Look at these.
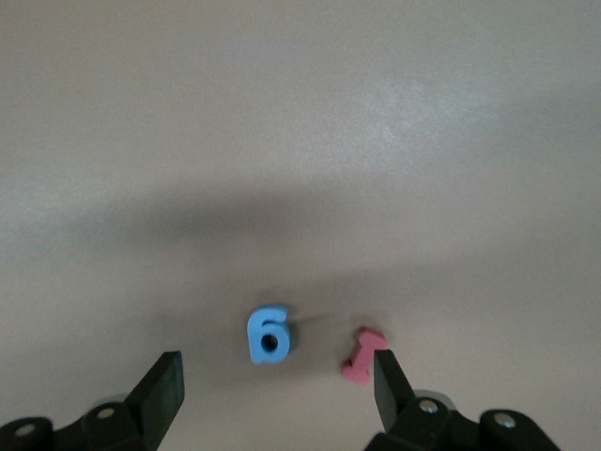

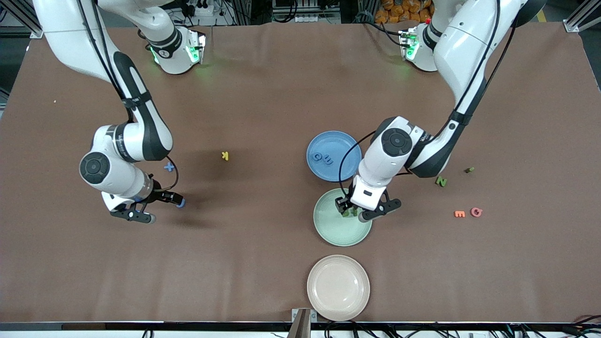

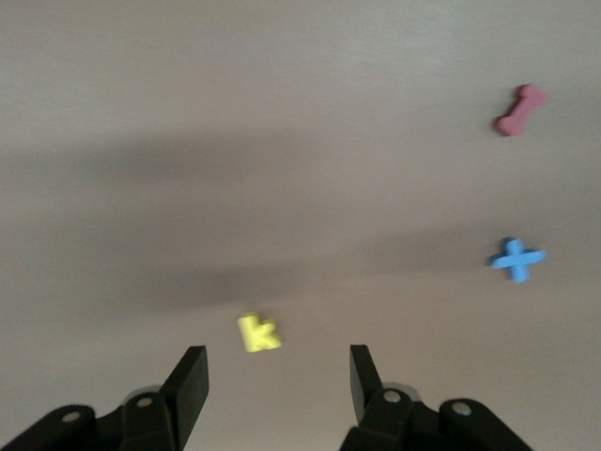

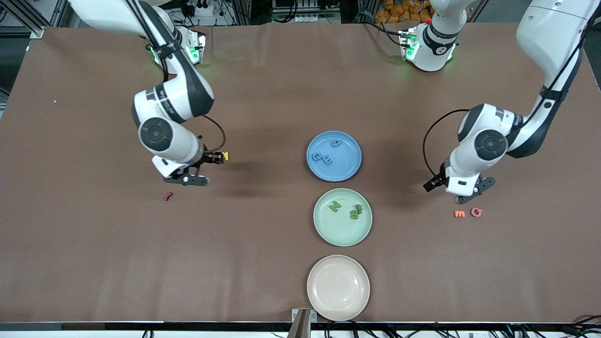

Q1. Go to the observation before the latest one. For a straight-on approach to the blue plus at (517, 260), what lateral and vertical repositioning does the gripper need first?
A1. Right 18.2 cm, up 2.0 cm

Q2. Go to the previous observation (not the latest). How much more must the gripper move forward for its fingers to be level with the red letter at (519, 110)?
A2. 10.1 cm

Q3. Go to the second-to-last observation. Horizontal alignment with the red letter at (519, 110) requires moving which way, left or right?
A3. Right

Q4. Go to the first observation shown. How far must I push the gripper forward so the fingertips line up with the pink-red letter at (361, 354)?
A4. 4.8 cm

